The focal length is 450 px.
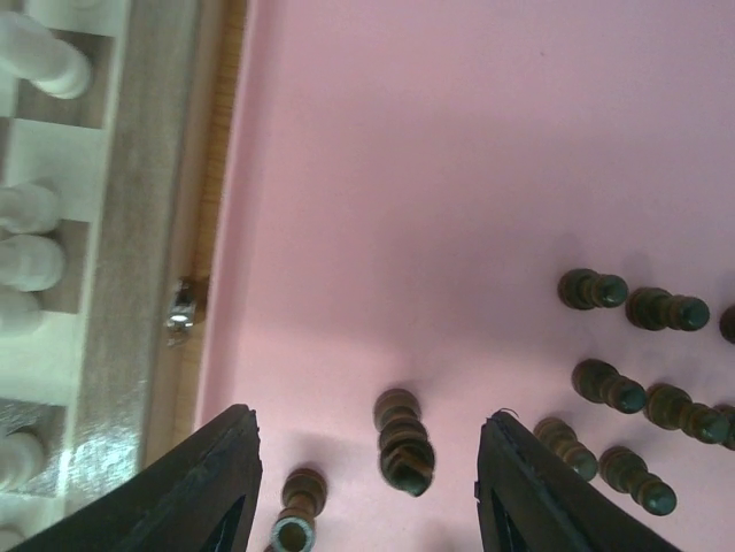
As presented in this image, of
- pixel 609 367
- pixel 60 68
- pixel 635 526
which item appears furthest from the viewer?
pixel 609 367

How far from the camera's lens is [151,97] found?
0.481 feet

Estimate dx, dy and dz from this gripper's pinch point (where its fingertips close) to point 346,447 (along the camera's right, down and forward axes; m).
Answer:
(-0.009, 0.031, 0.075)

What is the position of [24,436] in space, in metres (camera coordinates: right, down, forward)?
(-0.112, 0.053, 0.145)

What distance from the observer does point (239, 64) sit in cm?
16.9

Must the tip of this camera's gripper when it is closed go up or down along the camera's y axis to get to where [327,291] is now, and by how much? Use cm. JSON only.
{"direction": "up", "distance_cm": 2.8}

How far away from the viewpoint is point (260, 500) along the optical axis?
0.558ft

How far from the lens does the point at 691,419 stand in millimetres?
148

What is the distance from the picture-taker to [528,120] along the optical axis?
169mm

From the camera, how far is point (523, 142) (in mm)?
169

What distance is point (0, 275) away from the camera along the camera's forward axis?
0.128 m

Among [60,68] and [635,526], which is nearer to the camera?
[635,526]

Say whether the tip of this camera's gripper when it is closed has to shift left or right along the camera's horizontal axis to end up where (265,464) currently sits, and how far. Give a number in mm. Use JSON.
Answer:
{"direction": "left", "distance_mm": 40}

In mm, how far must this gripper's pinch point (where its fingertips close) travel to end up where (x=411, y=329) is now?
77

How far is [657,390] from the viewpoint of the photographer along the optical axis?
167 millimetres

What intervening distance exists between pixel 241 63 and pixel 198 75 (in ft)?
0.051

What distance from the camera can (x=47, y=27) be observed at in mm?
146

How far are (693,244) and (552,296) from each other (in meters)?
0.058

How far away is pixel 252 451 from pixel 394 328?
89 millimetres

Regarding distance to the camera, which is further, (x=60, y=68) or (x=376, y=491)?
(x=376, y=491)

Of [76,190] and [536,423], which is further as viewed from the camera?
[536,423]

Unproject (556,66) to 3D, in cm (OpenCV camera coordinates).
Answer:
(7.1, -7.9, 16.9)

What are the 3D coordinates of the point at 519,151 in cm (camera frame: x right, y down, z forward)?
(5.7, -4.7, 16.9)

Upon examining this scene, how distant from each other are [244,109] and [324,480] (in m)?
0.140

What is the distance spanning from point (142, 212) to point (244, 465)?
0.326ft

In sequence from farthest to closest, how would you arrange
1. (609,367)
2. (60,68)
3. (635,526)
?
(609,367), (60,68), (635,526)

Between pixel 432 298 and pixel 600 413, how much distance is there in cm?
7.8
